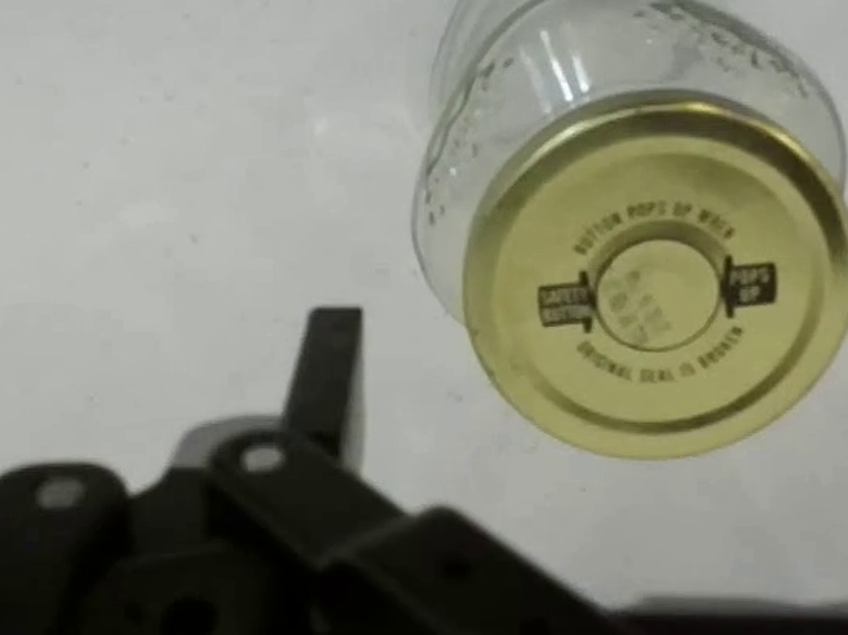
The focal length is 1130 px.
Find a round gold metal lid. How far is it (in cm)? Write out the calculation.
Position in the image: (659, 261)
Edges: (660, 94), (660, 456)
Size in pixels = 456 − 94 = 362 px
Actual size ≈ 6.0 cm
Distance = focal length × actual size ÷ size in pixels = 1130 × 6.0 ÷ 362 = 18.7 cm
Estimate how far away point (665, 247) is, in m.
0.18
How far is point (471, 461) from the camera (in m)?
0.41
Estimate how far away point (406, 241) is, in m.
0.38
